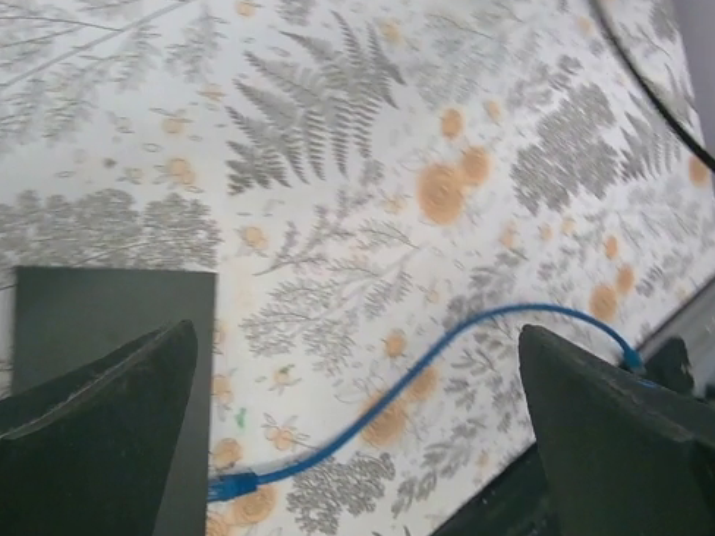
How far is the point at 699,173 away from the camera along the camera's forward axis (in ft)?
2.050

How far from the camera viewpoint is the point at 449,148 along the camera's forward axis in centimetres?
43.9

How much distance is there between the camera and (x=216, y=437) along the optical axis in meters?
0.352

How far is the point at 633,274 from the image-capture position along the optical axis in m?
0.568

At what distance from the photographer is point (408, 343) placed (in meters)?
0.425

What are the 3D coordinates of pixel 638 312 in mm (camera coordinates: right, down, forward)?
(282, 45, 573)

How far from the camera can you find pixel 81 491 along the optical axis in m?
0.090

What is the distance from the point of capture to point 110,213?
0.317 metres

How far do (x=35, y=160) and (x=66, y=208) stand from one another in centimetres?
2.8

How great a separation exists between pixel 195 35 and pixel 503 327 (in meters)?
0.317

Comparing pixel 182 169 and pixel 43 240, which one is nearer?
pixel 43 240

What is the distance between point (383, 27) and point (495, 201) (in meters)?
0.162

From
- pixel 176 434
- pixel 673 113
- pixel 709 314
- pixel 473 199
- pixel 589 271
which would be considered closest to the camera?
pixel 176 434

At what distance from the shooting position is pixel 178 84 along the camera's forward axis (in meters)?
0.333

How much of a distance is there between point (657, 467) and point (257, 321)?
30.3 cm

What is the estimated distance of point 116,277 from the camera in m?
0.296

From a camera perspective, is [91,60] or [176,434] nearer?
[176,434]

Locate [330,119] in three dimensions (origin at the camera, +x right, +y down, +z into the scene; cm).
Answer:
(-1.8, -10.0, 38.5)

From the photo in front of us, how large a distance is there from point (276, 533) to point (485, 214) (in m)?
0.281

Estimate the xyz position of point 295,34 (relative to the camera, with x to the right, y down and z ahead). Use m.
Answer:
(-0.040, -0.151, 0.370)

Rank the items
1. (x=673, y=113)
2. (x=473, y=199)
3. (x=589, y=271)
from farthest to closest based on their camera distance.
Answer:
(x=673, y=113)
(x=589, y=271)
(x=473, y=199)

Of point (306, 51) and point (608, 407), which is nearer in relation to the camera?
point (608, 407)

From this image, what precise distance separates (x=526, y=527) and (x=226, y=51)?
0.453 m
